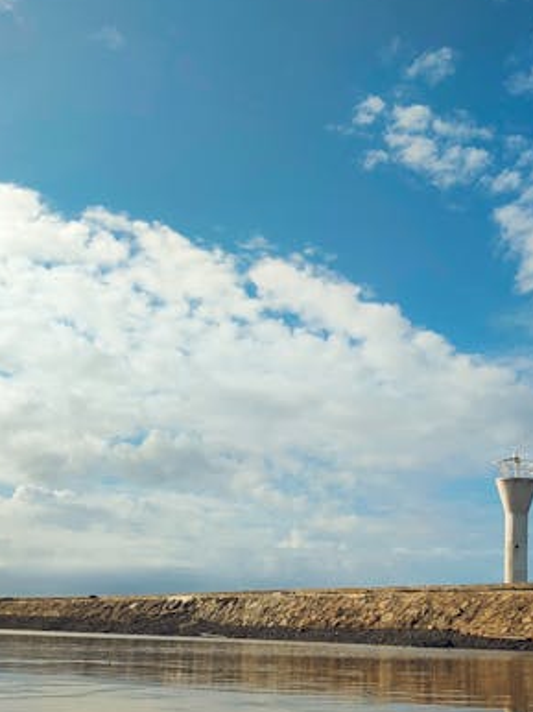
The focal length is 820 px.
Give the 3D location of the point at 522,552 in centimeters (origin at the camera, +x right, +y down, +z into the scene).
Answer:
(1979, 1536, 6099)

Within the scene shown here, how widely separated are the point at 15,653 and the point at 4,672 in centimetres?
940

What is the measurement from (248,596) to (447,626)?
22.9 meters

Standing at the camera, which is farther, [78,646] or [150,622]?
[150,622]

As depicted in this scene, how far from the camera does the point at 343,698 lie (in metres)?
14.1

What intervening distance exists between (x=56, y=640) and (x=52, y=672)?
23.5 meters

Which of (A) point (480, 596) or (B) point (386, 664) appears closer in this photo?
(B) point (386, 664)

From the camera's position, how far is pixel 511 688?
16.5m

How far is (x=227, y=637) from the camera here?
54.6 m

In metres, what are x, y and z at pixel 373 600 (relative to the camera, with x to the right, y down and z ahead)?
(7.15, 16.55, 53.25)

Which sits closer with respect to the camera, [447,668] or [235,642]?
[447,668]

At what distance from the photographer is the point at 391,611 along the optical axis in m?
50.5

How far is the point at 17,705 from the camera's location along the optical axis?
12302mm

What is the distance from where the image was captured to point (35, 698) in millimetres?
13439

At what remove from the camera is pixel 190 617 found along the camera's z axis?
207ft

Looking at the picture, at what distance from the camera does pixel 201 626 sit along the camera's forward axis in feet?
198

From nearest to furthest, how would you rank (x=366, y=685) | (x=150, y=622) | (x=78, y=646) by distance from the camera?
(x=366, y=685)
(x=78, y=646)
(x=150, y=622)

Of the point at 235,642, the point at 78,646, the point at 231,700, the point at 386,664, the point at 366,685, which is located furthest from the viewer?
the point at 235,642

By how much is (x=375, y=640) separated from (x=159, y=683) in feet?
106

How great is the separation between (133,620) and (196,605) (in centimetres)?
499

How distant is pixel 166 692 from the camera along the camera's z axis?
14.9 m

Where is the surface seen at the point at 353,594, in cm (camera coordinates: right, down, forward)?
(629, 1757, 5797)

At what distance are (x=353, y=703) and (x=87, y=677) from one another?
7431 millimetres
